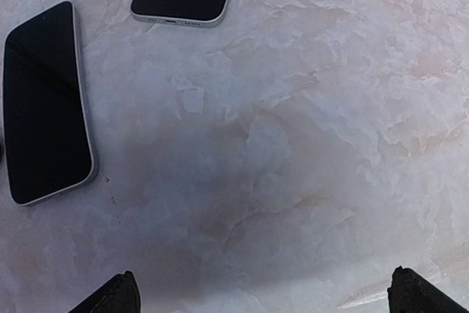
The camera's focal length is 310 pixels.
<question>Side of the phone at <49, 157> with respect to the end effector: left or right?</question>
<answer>left</answer>
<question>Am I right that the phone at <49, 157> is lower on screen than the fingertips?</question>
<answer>no</answer>
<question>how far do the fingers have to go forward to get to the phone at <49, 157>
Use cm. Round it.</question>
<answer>8 cm</answer>
